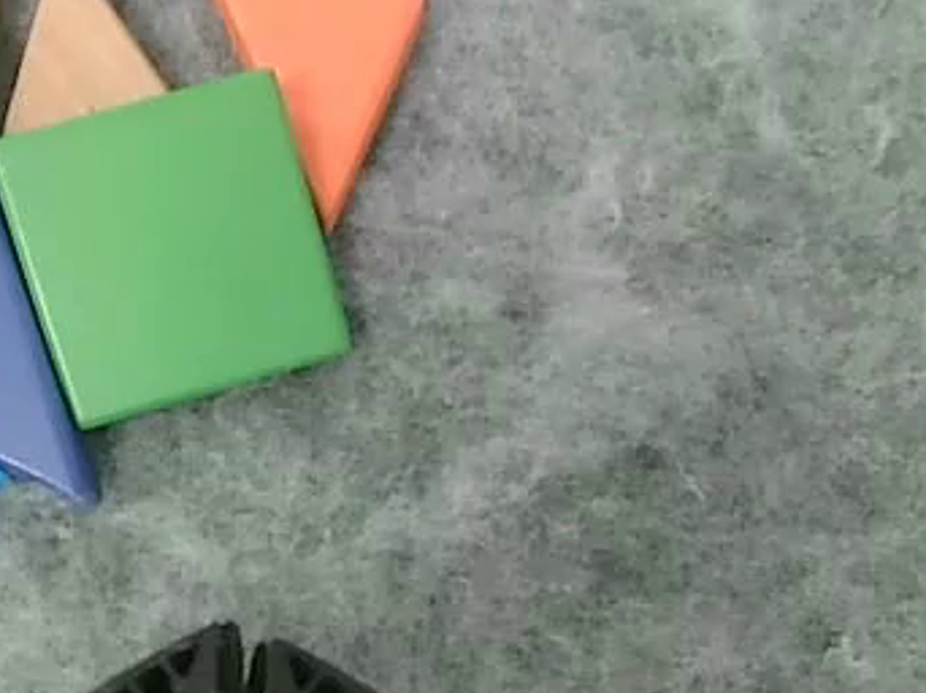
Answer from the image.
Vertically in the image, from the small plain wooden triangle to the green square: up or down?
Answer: down
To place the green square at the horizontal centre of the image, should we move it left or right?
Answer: right
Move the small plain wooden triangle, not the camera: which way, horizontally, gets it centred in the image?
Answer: right
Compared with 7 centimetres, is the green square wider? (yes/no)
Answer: No
